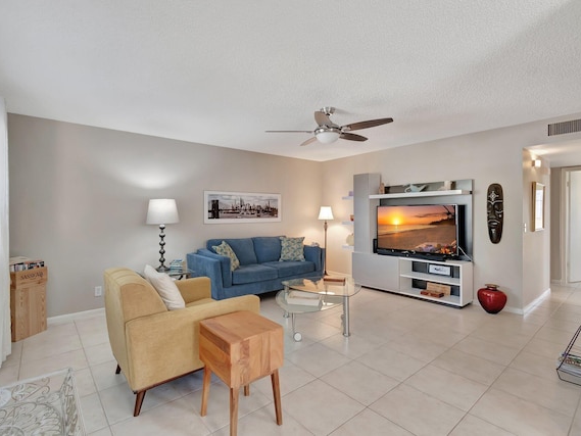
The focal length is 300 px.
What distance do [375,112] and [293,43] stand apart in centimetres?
164

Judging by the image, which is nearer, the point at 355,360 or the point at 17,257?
the point at 355,360

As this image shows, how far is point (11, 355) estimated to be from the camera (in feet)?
9.23

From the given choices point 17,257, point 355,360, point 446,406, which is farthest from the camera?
point 17,257

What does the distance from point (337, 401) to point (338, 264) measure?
4231 mm

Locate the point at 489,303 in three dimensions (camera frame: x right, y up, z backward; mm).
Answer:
(2532, -1090, -3884)

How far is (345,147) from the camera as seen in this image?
17.2 ft

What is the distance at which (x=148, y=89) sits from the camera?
9.15 ft

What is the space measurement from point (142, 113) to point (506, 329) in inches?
188

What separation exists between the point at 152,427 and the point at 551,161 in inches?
249

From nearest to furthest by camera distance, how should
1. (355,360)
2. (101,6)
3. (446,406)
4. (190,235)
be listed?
(101,6) → (446,406) → (355,360) → (190,235)

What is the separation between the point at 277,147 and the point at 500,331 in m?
3.95

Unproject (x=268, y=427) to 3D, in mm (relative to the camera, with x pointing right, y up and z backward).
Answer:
(-137, -1277, -1858)

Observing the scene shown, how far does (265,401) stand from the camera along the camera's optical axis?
212cm

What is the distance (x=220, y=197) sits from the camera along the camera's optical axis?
5.03 meters

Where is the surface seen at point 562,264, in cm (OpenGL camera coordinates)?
(482, -83, -543)

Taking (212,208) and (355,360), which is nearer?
(355,360)

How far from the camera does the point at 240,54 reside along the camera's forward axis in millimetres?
2207

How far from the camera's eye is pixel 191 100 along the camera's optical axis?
10.0ft

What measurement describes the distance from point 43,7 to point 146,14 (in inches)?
21.9

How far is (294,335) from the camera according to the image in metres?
3.11

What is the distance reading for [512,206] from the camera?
3.99 m
